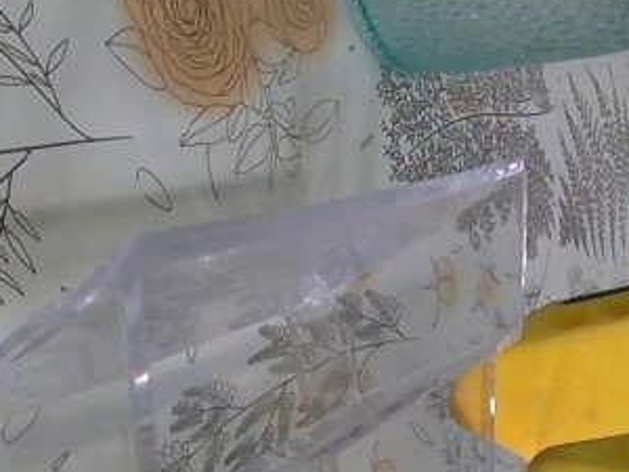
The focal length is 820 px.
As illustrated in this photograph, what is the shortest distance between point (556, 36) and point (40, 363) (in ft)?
0.49

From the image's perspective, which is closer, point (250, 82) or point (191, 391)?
point (191, 391)

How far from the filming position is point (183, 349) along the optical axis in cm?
16.2

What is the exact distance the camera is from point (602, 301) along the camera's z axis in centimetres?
18.2

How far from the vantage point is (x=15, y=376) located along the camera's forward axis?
0.13 m

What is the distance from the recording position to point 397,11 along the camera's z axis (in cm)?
22.8

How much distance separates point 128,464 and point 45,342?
30 millimetres

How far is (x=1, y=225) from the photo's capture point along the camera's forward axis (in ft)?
0.44

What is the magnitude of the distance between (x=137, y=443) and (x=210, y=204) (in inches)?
2.16

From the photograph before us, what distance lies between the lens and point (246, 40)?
0.20 m

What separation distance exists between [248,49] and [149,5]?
0.03 m

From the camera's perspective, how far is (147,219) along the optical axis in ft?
0.53

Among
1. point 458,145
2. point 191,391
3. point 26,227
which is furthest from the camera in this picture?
point 458,145

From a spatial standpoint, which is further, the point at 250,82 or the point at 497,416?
the point at 250,82

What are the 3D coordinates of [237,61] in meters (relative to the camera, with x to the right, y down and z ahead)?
(-0.018, -0.040, 0.192)

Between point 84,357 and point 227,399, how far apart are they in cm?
3.9

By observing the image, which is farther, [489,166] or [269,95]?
[489,166]

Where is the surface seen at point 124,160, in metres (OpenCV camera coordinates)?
(-0.037, -0.014, 0.159)

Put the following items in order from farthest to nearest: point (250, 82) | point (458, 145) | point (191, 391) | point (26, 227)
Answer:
point (458, 145)
point (250, 82)
point (191, 391)
point (26, 227)

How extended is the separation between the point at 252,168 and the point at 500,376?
7.3cm

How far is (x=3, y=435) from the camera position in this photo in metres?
0.13

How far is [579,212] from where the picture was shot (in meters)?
0.39

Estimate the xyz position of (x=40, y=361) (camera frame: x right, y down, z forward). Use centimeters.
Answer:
(-4.6, 2.1, 13.5)
